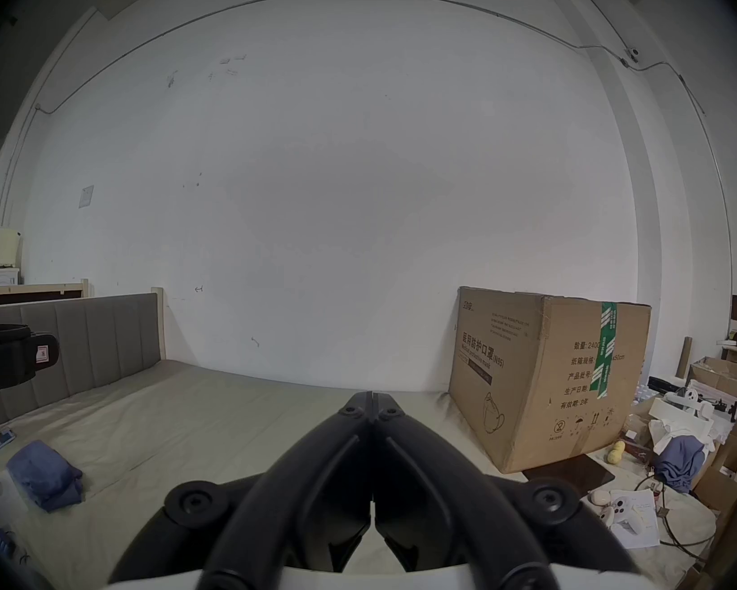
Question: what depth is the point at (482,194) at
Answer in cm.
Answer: about 108.1 centimetres

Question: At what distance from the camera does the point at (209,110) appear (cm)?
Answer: about 103.9 centimetres

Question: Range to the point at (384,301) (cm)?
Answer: about 111.5 centimetres

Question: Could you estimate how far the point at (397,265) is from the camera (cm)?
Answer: about 110.5 centimetres

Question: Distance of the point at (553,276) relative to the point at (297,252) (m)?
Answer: about 1.283 metres

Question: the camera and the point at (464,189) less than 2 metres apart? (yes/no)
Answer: yes

